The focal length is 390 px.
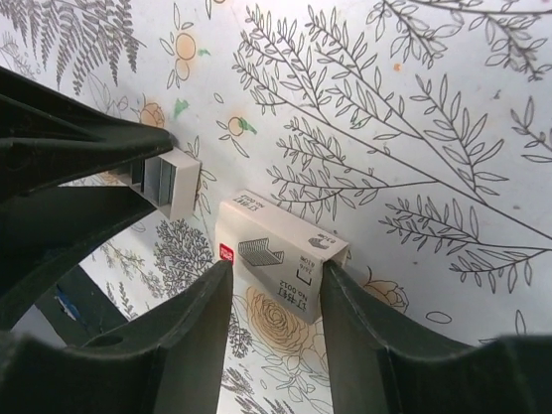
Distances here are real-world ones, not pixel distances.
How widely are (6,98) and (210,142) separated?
0.078m

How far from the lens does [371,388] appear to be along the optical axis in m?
0.064

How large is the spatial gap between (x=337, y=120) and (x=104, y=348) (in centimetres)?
10.3

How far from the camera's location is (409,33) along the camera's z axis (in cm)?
11.5

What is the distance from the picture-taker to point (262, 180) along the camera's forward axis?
16.5 cm

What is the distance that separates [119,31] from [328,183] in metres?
0.136

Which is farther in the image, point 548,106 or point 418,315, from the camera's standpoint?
point 418,315

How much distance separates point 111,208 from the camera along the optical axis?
0.610 feet

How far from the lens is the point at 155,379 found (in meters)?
0.057

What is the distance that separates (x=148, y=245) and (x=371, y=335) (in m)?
0.184

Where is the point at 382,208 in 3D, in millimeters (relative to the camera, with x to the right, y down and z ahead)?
(37, 1, 135)

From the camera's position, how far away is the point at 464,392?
3.9 cm

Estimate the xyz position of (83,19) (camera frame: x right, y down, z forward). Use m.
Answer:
(-0.104, -0.102, 0.214)

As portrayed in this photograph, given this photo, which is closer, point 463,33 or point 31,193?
point 463,33

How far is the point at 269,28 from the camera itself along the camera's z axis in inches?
5.67

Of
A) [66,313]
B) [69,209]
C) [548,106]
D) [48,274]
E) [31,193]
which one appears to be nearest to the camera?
[548,106]

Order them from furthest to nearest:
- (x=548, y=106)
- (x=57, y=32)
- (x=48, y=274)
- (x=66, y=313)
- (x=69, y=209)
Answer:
(x=66, y=313) → (x=57, y=32) → (x=69, y=209) → (x=48, y=274) → (x=548, y=106)

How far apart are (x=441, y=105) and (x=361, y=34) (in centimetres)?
3.4

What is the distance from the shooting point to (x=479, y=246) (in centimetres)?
11.8

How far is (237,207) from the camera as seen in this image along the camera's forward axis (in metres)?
0.159

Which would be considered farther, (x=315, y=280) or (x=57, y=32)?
(x=57, y=32)

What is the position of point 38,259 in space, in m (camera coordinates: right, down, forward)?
(-0.091, 0.020, 0.149)

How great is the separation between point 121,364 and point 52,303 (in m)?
0.387
